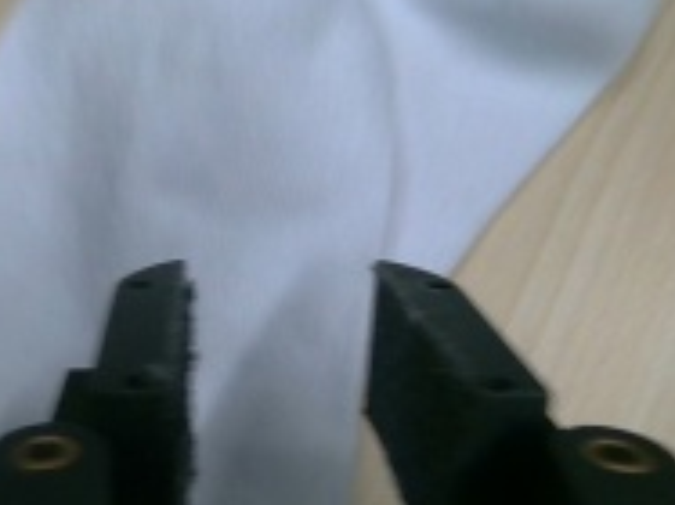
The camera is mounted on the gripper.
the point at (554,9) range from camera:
6 in
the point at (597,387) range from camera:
6 in
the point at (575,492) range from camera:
3 in
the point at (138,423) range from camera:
3 in
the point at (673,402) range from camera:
6 in
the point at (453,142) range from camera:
6 in
